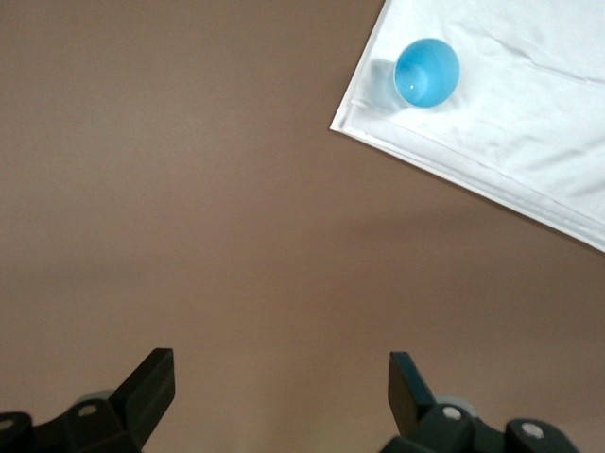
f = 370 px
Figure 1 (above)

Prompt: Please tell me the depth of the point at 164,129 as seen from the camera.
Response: 51.2 cm

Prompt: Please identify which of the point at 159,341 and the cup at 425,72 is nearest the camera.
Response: The cup at 425,72

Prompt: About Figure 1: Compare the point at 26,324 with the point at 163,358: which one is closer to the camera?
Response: The point at 163,358

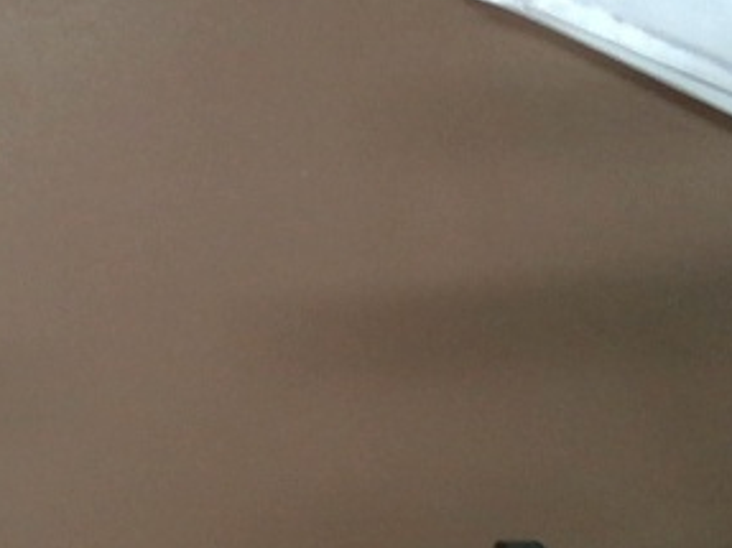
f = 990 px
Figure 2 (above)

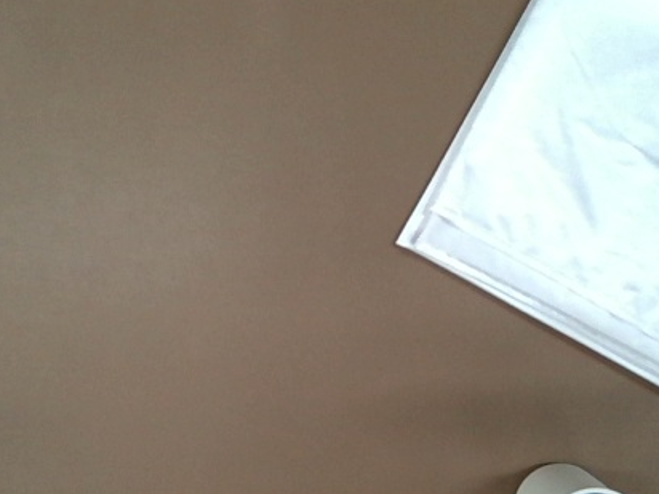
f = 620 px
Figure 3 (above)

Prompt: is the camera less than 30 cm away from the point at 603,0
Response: No

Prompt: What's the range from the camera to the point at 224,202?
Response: 59.8 cm

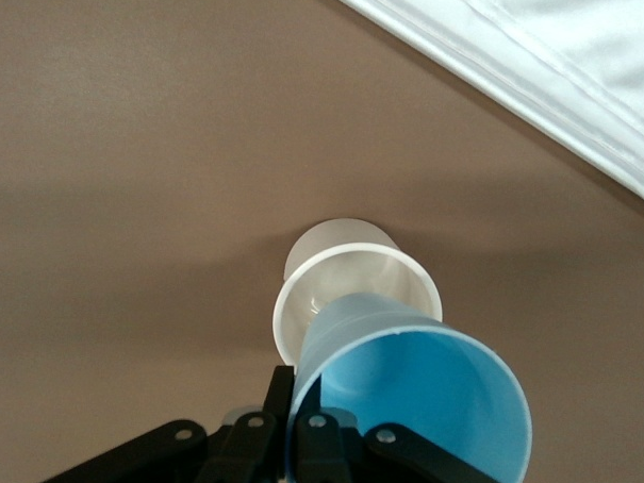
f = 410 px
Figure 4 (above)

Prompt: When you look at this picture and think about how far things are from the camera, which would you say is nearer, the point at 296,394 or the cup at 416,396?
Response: The point at 296,394

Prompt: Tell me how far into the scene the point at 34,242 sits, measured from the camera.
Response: 29.4 cm

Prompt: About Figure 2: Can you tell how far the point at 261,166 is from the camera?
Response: 37.4 cm

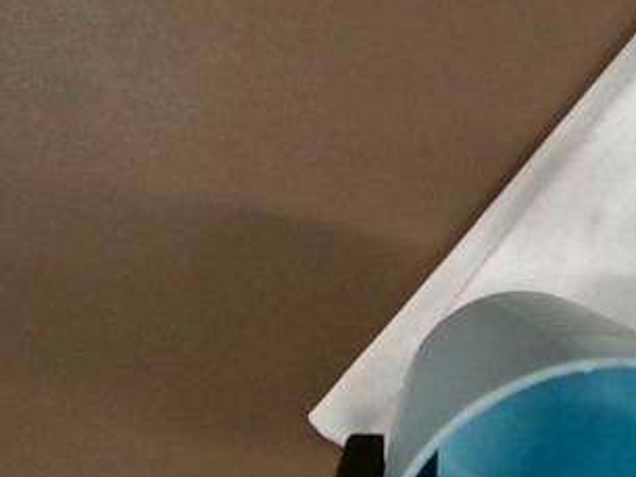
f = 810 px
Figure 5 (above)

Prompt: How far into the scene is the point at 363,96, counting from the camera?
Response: 25.5 cm

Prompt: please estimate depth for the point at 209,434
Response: 27.5 cm

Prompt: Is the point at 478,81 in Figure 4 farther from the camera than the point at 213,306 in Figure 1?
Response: No

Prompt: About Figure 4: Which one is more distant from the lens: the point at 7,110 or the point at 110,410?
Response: The point at 110,410

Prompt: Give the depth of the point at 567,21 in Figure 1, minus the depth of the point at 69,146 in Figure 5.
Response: 20.8 cm

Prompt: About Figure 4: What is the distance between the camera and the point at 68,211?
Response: 28.9 cm

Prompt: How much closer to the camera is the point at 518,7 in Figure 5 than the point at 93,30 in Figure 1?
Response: 23.6 cm

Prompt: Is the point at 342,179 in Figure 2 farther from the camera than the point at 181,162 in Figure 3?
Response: No

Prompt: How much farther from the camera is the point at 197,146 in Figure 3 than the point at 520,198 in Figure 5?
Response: 34.8 cm

